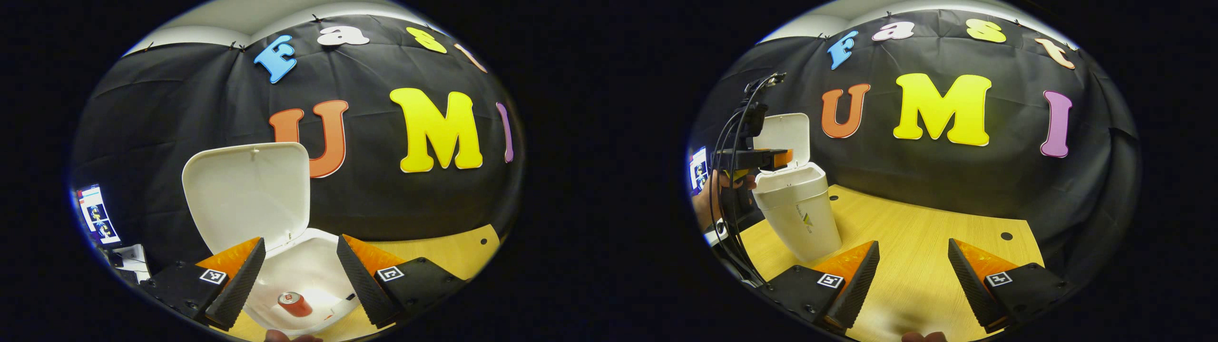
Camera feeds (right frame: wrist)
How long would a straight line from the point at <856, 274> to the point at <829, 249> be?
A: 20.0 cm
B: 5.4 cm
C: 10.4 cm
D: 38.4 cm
D
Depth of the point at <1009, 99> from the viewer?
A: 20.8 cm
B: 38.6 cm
B
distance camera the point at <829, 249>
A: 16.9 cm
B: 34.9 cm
B
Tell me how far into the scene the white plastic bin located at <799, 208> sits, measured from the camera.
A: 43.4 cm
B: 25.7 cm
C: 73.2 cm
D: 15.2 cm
B
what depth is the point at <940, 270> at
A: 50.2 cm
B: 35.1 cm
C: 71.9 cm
B
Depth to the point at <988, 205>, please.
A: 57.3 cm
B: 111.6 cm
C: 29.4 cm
A
